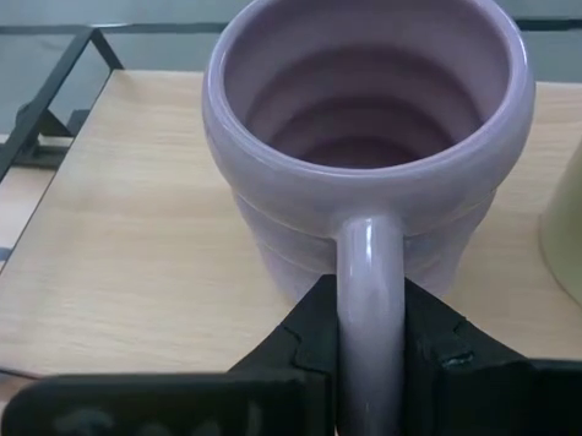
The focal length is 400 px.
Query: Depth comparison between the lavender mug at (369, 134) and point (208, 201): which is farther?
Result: I think point (208, 201).
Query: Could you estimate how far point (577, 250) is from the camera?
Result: Close to 14.4 cm.
